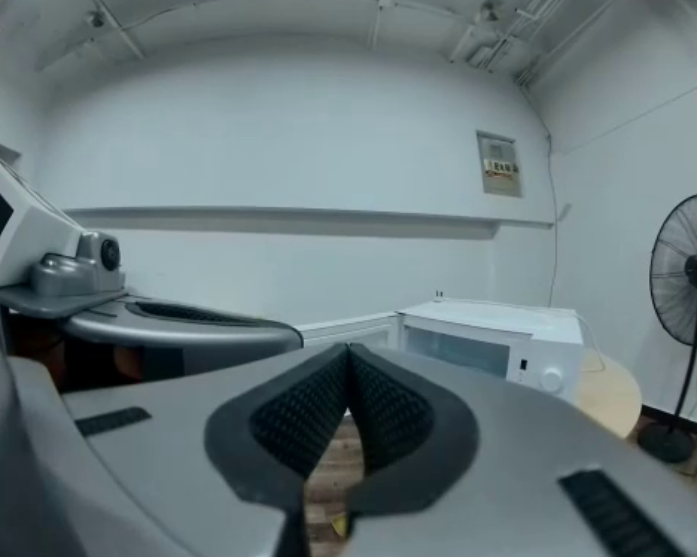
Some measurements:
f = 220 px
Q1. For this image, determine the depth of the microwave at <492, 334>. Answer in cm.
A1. approx. 43.1 cm

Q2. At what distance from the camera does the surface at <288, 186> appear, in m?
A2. approx. 1.306 m

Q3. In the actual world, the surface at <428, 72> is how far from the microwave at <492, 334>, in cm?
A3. approx. 206.7 cm

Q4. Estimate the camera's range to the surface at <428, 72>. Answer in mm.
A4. approx. 1326 mm

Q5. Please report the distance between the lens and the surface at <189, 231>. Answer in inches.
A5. approx. 54.1 in

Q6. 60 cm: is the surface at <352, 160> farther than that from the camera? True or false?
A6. true

